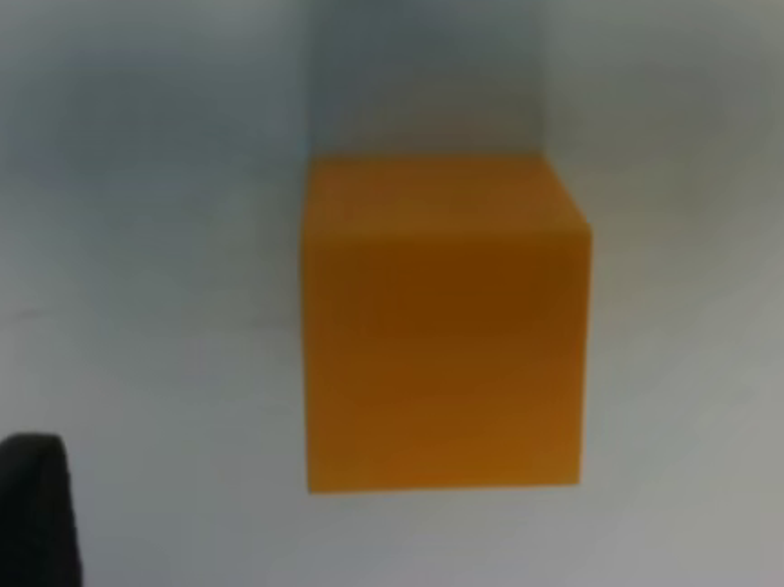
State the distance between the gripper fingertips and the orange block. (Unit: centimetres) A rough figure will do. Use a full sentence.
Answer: From the fingertips, the distance to the orange block comes to 4 centimeters.
